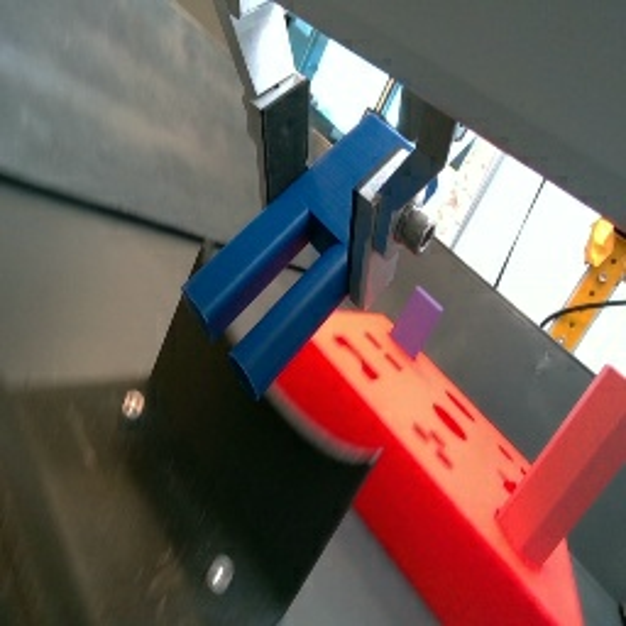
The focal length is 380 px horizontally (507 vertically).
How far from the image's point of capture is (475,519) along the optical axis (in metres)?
0.228

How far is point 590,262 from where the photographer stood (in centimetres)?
52.1

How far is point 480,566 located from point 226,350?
0.173 metres

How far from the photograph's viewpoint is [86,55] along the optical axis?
0.334 metres

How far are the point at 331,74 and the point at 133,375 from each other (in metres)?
3.598

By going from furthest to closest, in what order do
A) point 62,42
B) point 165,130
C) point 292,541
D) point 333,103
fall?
point 333,103, point 165,130, point 62,42, point 292,541

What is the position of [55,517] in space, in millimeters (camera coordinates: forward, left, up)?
(135, 89, -55)

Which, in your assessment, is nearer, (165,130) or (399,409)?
(399,409)

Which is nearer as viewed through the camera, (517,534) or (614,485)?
(517,534)

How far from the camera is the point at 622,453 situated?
0.212 meters

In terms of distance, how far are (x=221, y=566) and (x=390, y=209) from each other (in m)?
0.123

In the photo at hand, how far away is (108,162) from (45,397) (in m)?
0.223

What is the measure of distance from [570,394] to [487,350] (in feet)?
0.340

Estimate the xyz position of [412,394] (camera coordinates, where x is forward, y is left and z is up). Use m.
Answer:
(0.322, -0.090, -0.052)

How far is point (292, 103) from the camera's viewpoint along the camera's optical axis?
131mm

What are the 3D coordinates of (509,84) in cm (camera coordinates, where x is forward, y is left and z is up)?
(6.0, -3.2, 2.7)

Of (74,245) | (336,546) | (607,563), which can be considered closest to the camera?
(336,546)

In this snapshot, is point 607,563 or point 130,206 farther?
point 607,563

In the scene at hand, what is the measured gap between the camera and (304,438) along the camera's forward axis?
0.530ft

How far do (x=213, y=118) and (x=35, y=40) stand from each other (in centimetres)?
19.5

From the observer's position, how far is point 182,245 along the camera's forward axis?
1.276ft

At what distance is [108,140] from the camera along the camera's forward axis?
0.341m

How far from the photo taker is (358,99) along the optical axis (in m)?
3.229
